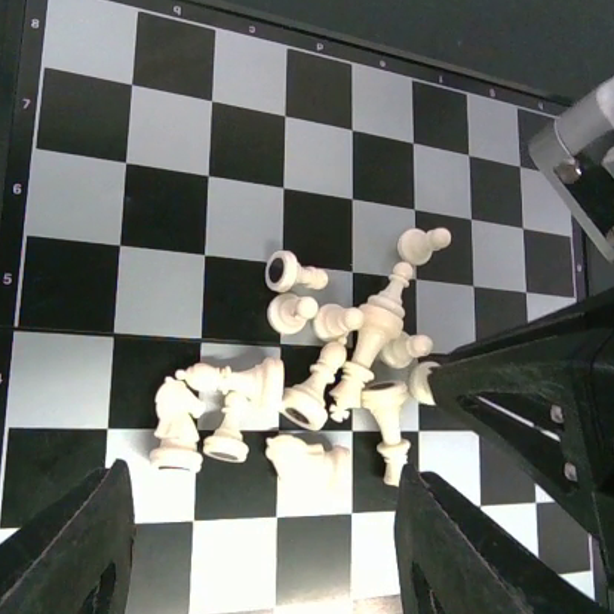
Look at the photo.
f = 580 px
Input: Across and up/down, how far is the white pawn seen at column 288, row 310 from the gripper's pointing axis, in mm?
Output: 7 to the right / 27 down
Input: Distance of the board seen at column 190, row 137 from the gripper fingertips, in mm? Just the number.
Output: 164
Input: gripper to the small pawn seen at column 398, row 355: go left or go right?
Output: right
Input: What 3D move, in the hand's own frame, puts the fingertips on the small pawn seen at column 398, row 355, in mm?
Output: 52 to the right / 51 down / 132 forward
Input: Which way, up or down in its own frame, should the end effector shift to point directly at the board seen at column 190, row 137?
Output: up
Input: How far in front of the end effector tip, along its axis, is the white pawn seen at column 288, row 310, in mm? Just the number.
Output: 124
